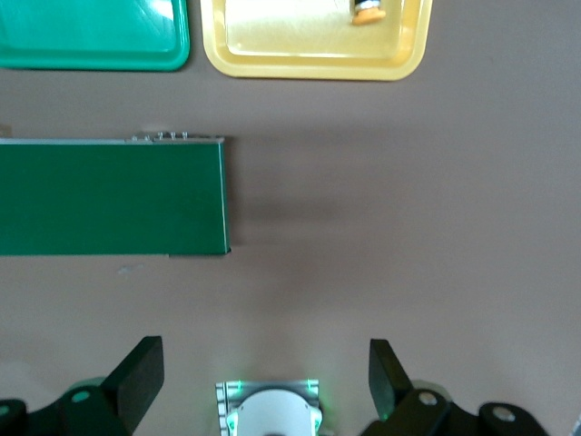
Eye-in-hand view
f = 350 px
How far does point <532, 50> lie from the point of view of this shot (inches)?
About 17.8in
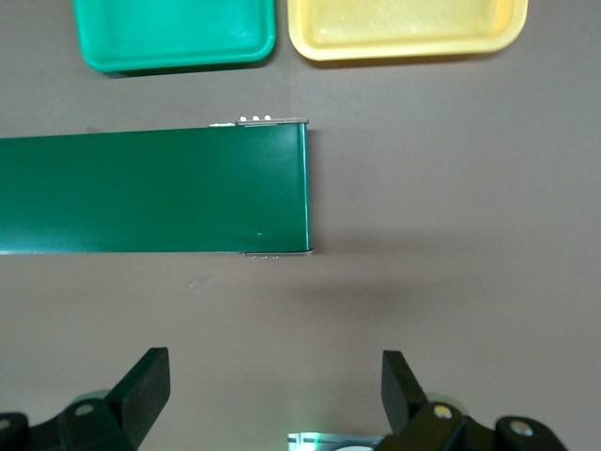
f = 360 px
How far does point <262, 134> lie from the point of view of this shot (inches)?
About 16.3in
